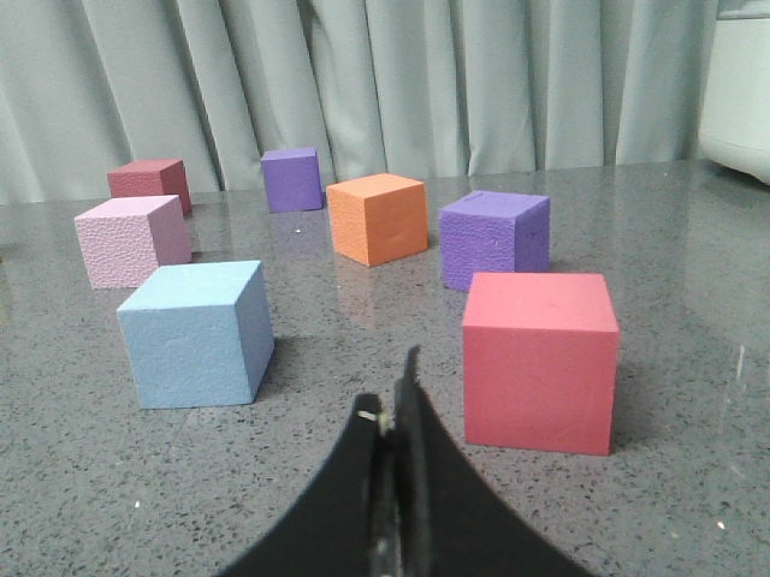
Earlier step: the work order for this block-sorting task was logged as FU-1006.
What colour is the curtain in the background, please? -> Light grey
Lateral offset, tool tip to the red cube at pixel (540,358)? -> Something like 0.061 metres to the right.
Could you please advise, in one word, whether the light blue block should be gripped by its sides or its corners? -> Sides
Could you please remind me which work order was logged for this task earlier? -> The work order logged earlier was FU-1006.
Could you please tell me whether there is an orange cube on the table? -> Yes, there is an orange cube on the table.
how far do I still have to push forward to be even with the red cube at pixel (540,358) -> Roughly 0.118 metres ahead of the tips.
